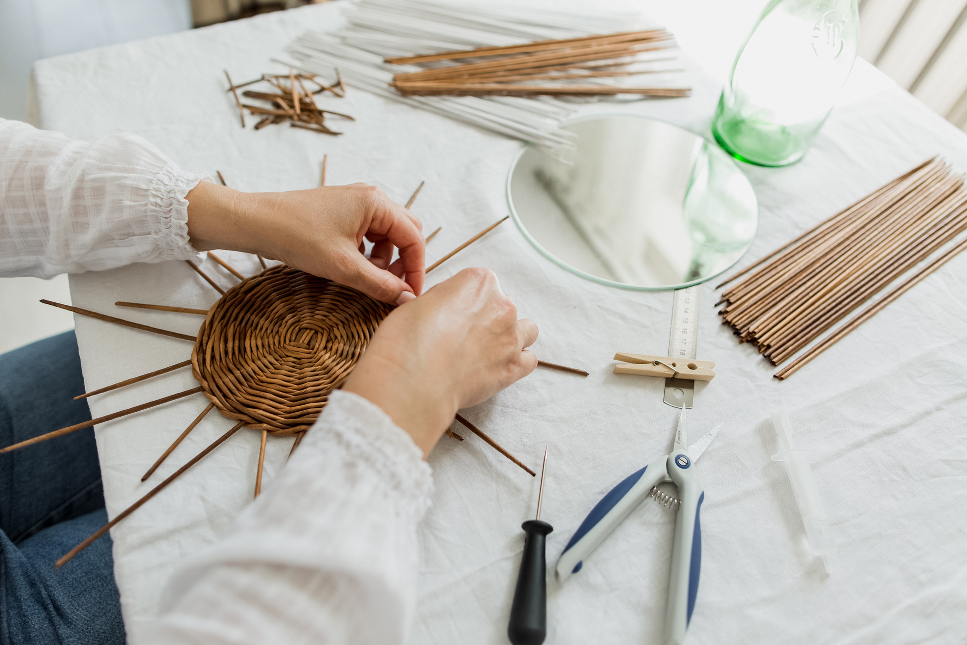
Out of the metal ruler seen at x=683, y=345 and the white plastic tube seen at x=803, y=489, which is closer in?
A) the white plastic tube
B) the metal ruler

A) the white plastic tube

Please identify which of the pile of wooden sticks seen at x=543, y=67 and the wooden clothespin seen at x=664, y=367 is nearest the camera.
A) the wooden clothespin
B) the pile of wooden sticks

A) the wooden clothespin

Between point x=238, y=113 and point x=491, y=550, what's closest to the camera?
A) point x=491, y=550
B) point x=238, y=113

A) point x=491, y=550

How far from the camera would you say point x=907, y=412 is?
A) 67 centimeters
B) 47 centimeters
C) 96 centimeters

B) 47 centimeters

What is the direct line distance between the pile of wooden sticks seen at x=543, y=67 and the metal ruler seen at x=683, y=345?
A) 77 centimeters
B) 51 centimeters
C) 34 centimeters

C) 34 centimeters

